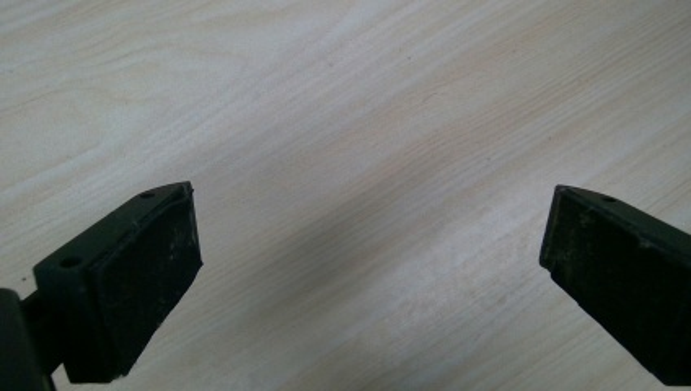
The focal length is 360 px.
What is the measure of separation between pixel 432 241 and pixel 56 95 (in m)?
0.176

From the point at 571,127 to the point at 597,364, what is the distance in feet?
0.374

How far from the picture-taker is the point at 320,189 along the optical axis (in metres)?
0.158

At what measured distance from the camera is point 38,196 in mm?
144

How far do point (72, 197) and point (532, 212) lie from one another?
0.671 feet

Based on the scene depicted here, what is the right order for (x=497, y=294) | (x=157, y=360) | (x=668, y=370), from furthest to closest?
(x=497, y=294)
(x=157, y=360)
(x=668, y=370)

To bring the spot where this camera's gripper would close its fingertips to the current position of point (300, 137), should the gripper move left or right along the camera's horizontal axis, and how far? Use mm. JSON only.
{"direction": "left", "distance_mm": 30}

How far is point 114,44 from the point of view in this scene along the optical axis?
0.509 ft

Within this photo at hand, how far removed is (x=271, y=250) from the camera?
153 mm

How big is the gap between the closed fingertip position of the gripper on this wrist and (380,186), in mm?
51

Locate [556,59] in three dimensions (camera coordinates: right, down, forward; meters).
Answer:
(0.109, -0.070, 0.181)

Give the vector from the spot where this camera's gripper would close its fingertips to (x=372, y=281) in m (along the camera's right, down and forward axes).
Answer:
(0.002, 0.036, 0.045)

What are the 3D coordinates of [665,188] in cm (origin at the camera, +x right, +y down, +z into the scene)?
(16.4, -0.4, 17.9)

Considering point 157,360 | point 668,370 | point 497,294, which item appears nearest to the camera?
point 668,370

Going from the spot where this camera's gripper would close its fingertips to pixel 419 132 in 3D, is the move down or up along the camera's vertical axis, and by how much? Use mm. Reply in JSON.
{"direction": "up", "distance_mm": 32}

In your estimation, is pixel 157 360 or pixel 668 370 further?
pixel 157 360

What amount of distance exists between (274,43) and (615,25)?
18.0cm

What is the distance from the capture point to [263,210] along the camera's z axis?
0.154m

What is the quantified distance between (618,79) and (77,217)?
0.266 metres

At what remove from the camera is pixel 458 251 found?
0.534 feet

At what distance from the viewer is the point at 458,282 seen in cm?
16.1

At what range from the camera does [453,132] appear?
0.169m

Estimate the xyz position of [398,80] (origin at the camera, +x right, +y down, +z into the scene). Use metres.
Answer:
(0.025, -0.055, 0.169)

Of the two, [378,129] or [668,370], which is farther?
[378,129]

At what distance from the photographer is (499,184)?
16.9 centimetres

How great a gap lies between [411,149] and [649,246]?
4.29 inches
